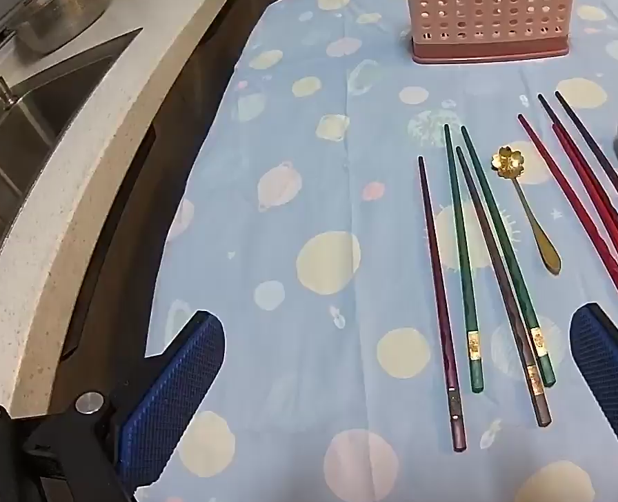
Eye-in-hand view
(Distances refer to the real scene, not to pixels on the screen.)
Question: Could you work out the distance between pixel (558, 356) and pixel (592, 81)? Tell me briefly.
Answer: Estimated: 302 mm.

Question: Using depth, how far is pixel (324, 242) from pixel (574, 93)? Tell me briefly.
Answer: Roughly 289 mm.

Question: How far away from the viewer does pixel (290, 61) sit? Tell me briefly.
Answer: It's 498 mm away.

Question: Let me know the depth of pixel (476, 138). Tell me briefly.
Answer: It's roughly 345 mm from the lens.

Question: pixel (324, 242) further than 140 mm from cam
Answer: Yes.

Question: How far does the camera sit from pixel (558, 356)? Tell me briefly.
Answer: That's 229 mm.

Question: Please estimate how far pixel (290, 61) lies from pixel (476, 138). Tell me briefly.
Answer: Looks like 272 mm.

